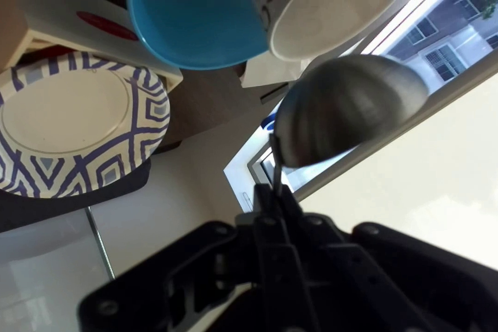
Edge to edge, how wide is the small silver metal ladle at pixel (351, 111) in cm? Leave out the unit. 3.5
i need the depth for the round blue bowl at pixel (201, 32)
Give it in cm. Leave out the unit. 27.9
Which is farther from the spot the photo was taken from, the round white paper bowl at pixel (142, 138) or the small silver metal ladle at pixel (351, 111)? round white paper bowl
